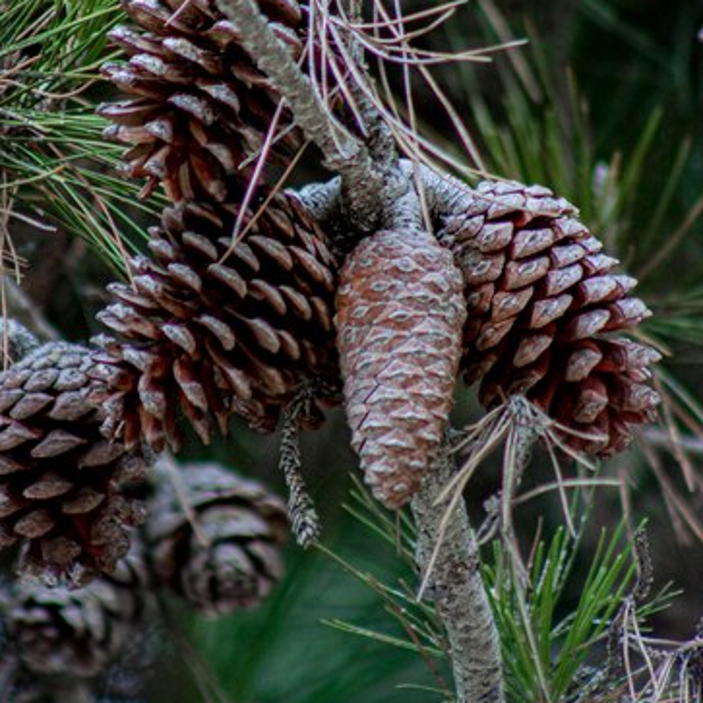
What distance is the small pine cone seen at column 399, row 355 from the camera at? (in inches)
Looks like 28.6 in.
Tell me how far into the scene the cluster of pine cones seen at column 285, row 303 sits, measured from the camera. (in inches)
Close to 29.7 in.
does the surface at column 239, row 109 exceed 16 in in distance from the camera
yes
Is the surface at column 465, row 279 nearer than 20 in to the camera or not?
no
